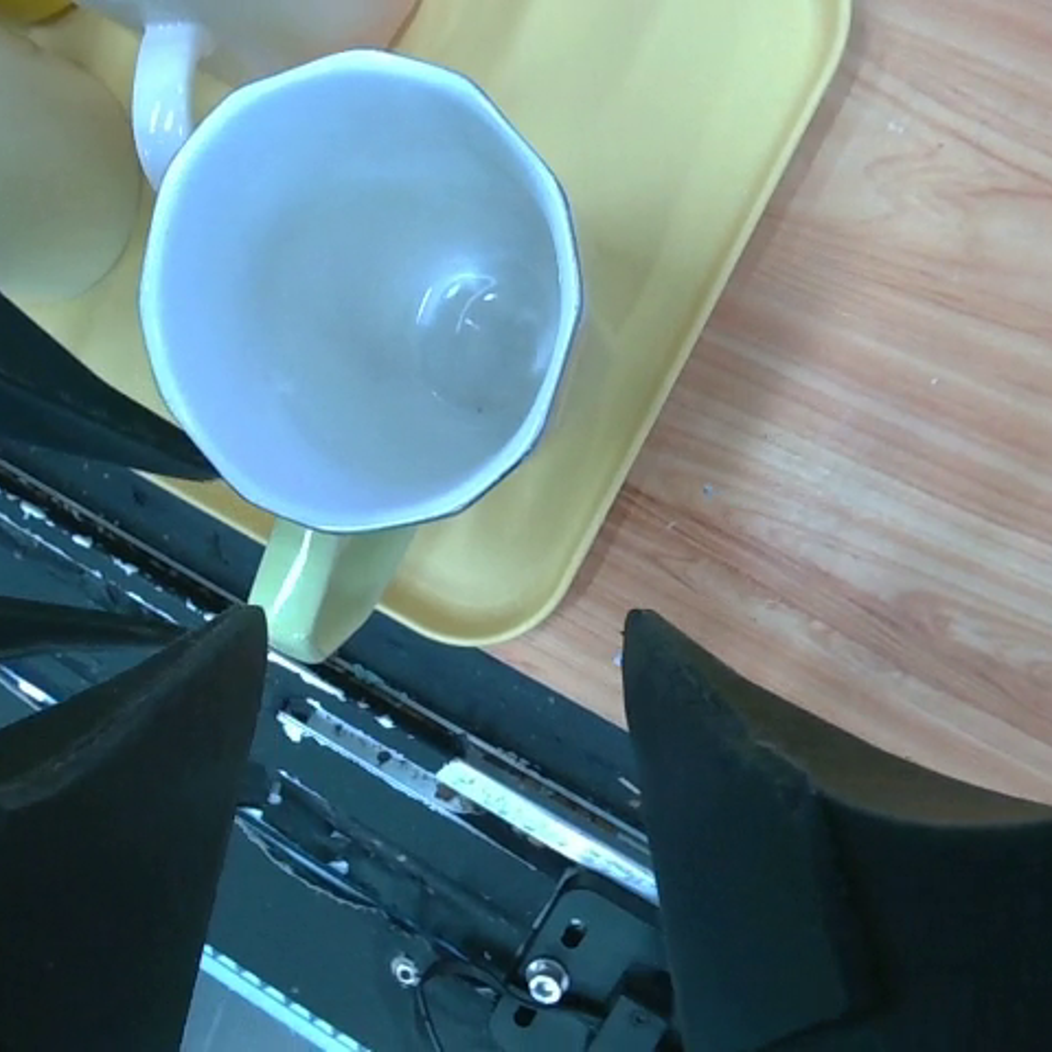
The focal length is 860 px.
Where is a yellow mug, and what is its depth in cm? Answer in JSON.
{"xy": [360, 296], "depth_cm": 20.3}
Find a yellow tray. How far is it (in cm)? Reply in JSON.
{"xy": [667, 110], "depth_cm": 23.4}
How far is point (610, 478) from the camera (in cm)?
24.9
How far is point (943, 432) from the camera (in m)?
0.231
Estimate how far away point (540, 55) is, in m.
0.241
